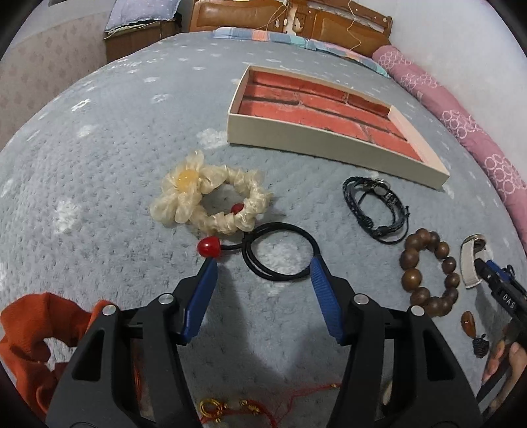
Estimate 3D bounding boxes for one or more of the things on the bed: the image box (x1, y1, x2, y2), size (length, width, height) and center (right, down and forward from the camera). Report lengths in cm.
1. cream flower scrunchie: [150, 150, 273, 234]; [8.7, 5.4, 2.5]; [-4.0, -1.4, 14.5] cm

